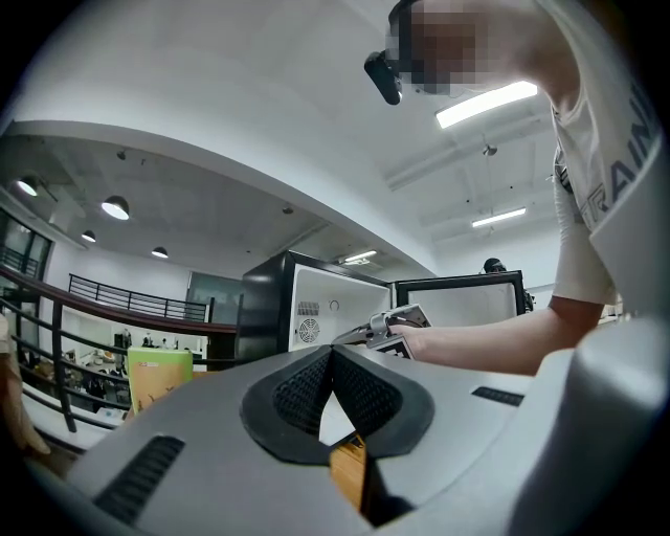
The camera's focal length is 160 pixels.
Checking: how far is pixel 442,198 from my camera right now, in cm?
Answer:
297.7 cm
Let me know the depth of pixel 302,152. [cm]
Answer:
151.0 cm
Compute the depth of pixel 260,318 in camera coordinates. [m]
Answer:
0.310 m
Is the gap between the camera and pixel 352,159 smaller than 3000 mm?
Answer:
Yes
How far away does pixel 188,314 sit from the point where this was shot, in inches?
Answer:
156.5 in
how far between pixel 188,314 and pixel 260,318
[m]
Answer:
5.909 m
